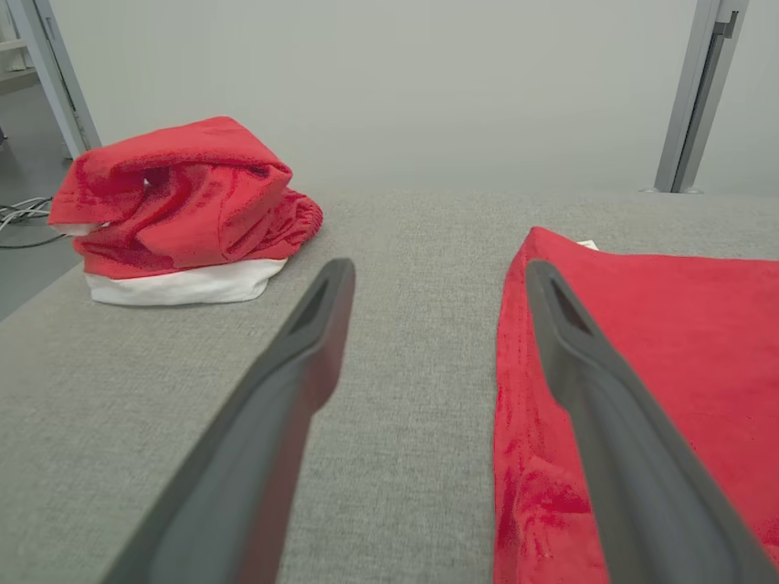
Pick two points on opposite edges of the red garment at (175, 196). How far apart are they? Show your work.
Real size: about 14.5 cm
Edge pixels: (50, 212), (287, 183)
Size in pixels = sqrt((287 - 50)^2 + (212 - 183)^2) = 239 px
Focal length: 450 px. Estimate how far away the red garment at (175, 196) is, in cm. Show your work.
Depth = focal length * real size / size in pixels = 450 * 14.5 / 239 = 27.3 cm
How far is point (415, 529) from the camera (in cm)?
17.3
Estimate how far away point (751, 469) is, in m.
0.183
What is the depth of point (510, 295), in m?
0.283
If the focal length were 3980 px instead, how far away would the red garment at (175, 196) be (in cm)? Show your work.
Depth = focal length * real size / size in pixels = 3980 * 14.5 / 239 = 241.5 cm
